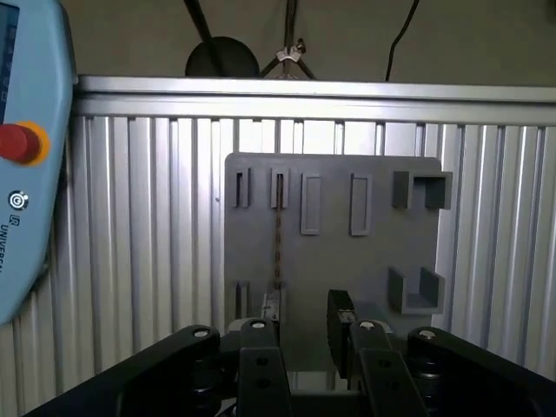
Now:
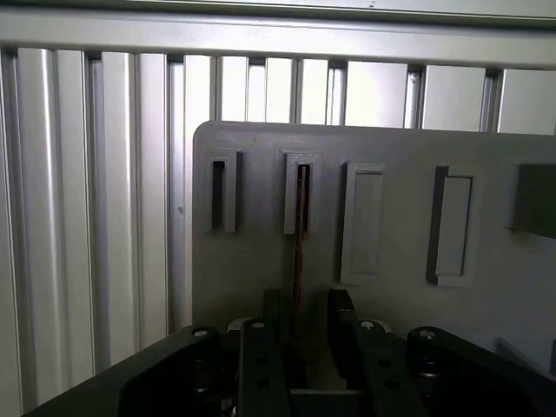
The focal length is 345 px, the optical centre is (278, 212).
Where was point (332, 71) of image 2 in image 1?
[295, 125]
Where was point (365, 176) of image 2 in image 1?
[312, 179]
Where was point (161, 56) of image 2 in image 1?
[208, 120]
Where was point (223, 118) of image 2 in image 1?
[240, 151]
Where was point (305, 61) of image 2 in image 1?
[281, 120]
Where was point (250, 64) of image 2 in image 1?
[253, 123]
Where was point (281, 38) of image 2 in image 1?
[269, 110]
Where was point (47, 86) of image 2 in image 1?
[150, 136]
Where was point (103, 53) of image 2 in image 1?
[178, 119]
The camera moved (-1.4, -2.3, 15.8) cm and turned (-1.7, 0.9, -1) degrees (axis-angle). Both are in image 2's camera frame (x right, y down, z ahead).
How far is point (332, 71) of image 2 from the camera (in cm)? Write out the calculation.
Match in image 1: (295, 125)
Lens distortion: small
Corrected for the turn = (295, 125) rotated by (1.7, -0.9, 1) degrees = (291, 114)
Parallax in y = 114 - 71 = 43 px
Pixels from centre = 114 - 212 = -98 px
Depth = (focal length * move down - pixels from centre * move ahead) / parallax = (345 * (-2.3) - (-98) * 15.8) / 43 = (-793.5 - (-1548.4)) / 43 = 754.9 / 43 = 17.6 cm
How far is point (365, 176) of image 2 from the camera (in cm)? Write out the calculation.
Match in image 1: (312, 179)
Lens distortion: small
Corrected for the turn = (312, 179) rotated by (1.7, -0.9, 1) degrees = (307, 169)
Parallax in x = 307 - 365 = -58 px
Pixels from centre = 307 - 278 = 29 px
Depth = (focal length * move right - pixels from centre * move ahead) / parallax = (345 * (-1.4) - 29 * 15.8) / (-58) = (-483 - 458.2) / (-58) = -941.2 / (-58) = 16.2 cm
